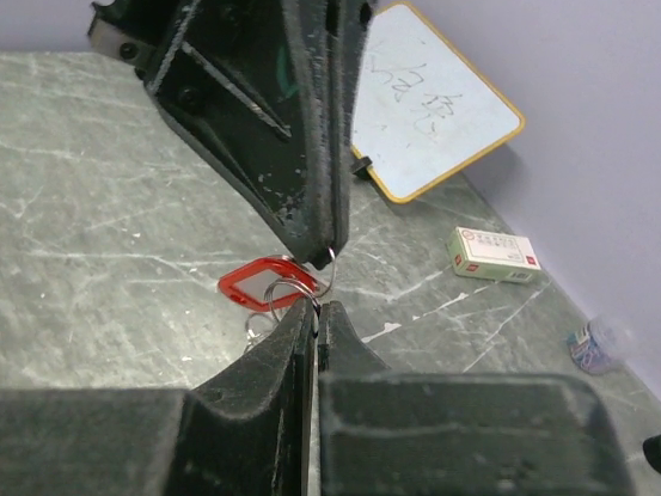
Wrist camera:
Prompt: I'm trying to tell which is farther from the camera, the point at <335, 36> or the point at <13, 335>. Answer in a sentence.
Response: The point at <13, 335> is further away.

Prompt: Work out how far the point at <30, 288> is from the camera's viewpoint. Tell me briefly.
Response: 40.6 cm, roughly.

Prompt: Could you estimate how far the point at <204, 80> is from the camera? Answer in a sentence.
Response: The depth is 16.1 cm.

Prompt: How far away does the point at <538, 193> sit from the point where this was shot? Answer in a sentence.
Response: I'd say 67.6 cm.

